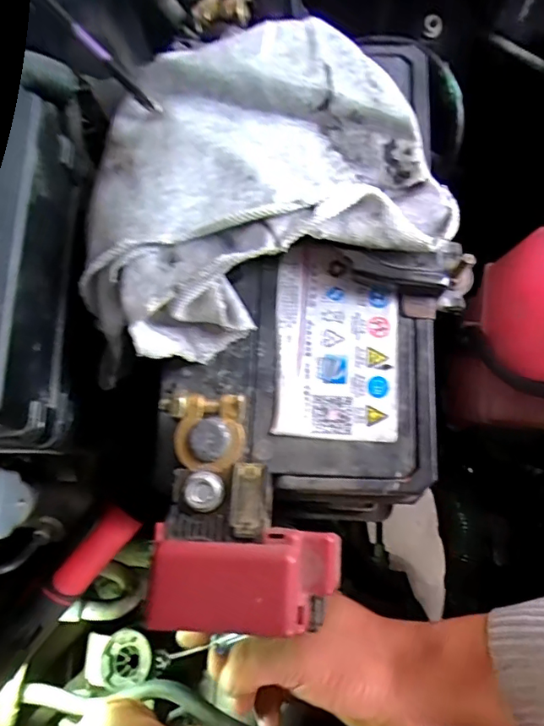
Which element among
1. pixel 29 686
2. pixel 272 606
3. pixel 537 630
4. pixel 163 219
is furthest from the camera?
pixel 29 686

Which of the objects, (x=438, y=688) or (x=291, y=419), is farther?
(x=438, y=688)

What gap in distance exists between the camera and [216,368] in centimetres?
24.3

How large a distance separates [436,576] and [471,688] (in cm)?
73.7

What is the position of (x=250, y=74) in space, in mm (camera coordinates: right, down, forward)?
(-10, -128, 237)

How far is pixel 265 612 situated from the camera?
0.578ft

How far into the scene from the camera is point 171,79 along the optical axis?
0.24m

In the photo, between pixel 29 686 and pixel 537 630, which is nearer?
pixel 537 630

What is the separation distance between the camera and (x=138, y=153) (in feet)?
0.79

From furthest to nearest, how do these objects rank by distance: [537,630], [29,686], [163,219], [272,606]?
[29,686] → [537,630] → [163,219] → [272,606]

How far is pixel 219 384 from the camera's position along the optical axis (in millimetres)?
241

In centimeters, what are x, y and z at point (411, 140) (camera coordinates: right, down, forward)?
(6.5, -10.3, 24.6)

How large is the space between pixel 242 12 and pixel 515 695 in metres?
0.39

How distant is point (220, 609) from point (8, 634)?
0.618ft

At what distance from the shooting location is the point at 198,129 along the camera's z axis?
0.774 feet

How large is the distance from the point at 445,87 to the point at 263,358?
10.17 inches

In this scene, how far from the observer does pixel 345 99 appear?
0.24m

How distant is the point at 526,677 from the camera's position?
0.800ft

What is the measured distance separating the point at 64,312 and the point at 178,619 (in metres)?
0.14

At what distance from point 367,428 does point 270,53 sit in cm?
17.3

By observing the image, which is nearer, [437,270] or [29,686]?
[437,270]

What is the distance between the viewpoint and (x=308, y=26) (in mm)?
246

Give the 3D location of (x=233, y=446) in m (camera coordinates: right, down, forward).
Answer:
(-0.016, 0.034, 0.215)
